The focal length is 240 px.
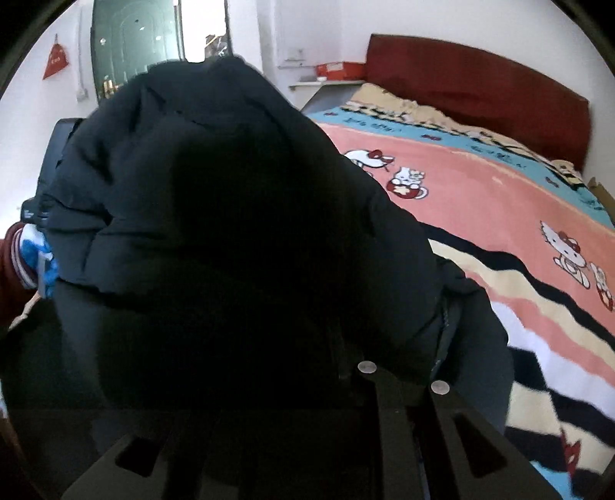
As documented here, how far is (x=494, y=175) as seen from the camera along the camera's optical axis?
19.87 inches

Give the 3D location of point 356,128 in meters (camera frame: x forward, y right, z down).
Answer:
(0.827, 0.178, -0.533)

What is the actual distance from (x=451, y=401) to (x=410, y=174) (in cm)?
51.2

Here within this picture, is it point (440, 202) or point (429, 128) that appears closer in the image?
point (440, 202)

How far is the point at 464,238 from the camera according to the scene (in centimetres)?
32.4

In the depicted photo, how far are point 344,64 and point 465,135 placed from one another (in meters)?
0.84

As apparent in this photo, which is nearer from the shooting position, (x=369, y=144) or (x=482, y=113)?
(x=369, y=144)

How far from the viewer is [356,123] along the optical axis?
2.893ft

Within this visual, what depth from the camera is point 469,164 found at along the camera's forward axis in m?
0.55

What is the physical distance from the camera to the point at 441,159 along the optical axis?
557 mm

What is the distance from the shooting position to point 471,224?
0.35m

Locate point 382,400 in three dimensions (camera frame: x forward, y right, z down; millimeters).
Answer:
(71, 25, 49)

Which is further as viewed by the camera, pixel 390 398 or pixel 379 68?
pixel 379 68

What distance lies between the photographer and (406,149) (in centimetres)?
60.8

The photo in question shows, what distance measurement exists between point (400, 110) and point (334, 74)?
47.6cm

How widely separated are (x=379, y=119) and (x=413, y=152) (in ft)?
1.62

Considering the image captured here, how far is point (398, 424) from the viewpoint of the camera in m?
0.06

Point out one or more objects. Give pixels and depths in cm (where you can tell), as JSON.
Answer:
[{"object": "maroon striped sleeve", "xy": [12, 265]}, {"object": "bed", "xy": [500, 200], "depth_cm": 41.0}, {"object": "blue-patterned glove", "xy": [39, 250]}]
